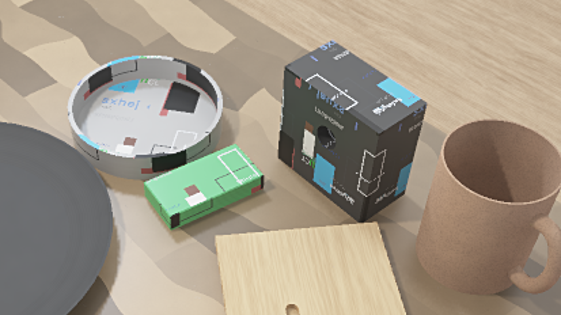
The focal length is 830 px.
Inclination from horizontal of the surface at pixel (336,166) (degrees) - 90 degrees
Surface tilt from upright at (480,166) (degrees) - 0 degrees
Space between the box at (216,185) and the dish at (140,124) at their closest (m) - 0.007 metres
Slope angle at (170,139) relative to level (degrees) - 0 degrees
